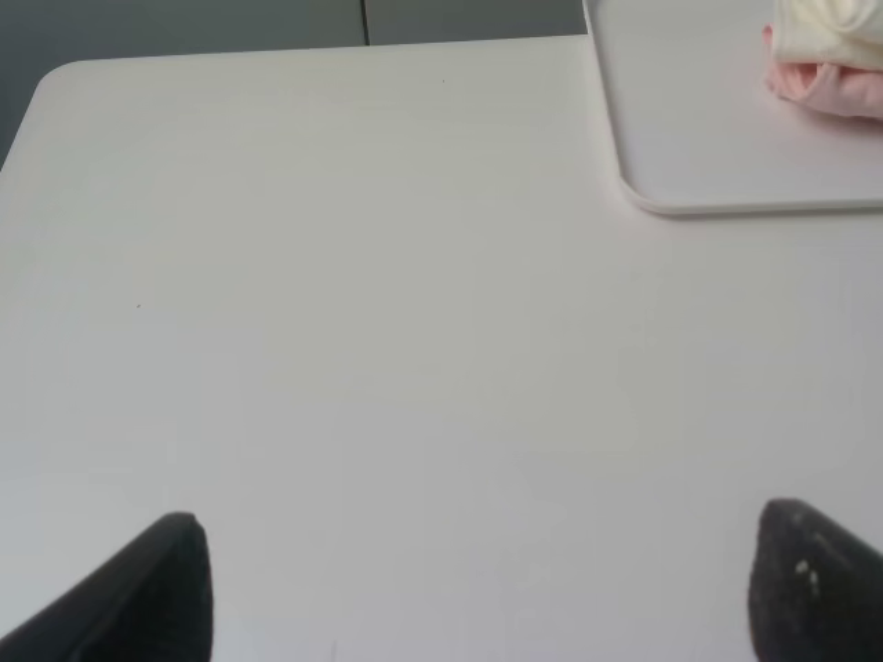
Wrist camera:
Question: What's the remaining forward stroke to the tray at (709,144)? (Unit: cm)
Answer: Projected onto the approach axis, the distance from the fingertips to the tray at (709,144) comes to 41.8 cm.

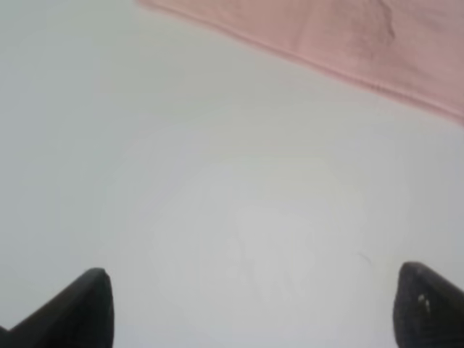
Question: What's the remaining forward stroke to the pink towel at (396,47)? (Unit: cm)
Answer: Projected onto the approach axis, the distance from the fingertips to the pink towel at (396,47) comes to 16.4 cm.

